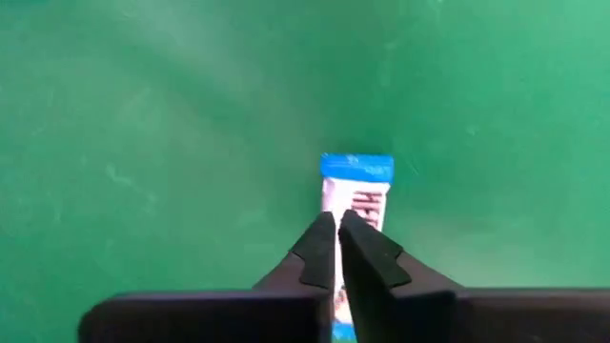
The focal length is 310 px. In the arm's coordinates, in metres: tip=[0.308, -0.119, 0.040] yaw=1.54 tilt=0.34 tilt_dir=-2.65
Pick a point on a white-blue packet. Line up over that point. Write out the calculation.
White-blue packet: pixel (355, 187)
Where the gripper would land: (346, 206)
Offset right in the picture ≈ 0.004 m
Offset up in the picture ≈ 0.009 m
Picture right, in the arm's axes = (cos(yaw), sin(yaw)) = (cos(1.54), sin(1.54)) = (0.031, 1.000)
Picture up, in the arm's axes = (-sin(yaw), cos(yaw)) = (-1.000, 0.031)
Move = offset right * picture right + offset up * picture up = 0.004 * (0.031, 1.000) + 0.009 * (-1.000, 0.031) = (-0.009, 0.004) m
New position = tip + move = (0.308, -0.119) + (-0.009, 0.004) = (0.299, -0.115) m
Distance to move = sqrt((-0.009)^2 + 0.004^2) = 0.010 m
Lined up to begin with (within 0.02 m)? 0.010 < 0.02, so yes
